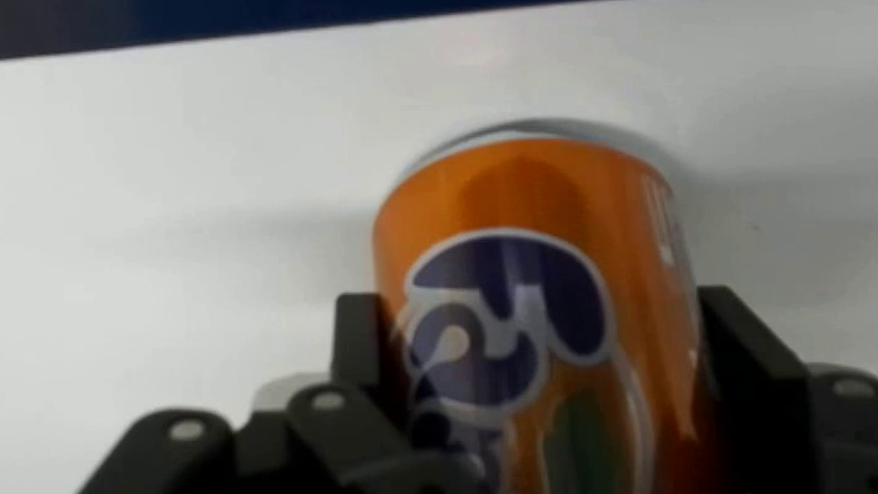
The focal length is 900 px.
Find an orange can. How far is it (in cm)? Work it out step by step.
Pixel: (527, 190)
Endpoints: (409, 375), (698, 311)
Apparent size = √((698 - 409)² + (375 - 311)²) = 296 px
Actual size ≈ 4.8 cm
Distance from the camera = focal length · actual size / apparent size = 900 · 4.8 / 296 = 14.6 cm
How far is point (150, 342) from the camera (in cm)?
22.3
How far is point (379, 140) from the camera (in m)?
0.17
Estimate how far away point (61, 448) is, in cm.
27.2
